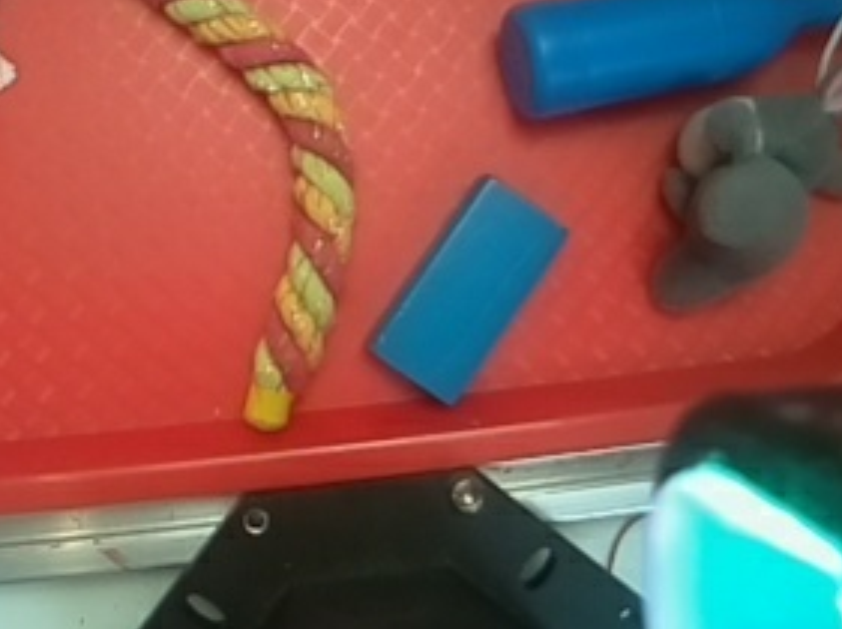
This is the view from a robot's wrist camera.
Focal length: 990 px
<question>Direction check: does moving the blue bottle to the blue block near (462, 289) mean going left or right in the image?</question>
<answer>left</answer>
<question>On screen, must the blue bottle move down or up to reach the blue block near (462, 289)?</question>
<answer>down</answer>
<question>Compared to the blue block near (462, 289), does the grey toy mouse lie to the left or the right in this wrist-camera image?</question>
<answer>right</answer>
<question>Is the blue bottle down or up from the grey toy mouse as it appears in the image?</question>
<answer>up</answer>
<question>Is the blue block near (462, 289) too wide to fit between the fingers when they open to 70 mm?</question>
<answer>No.</answer>
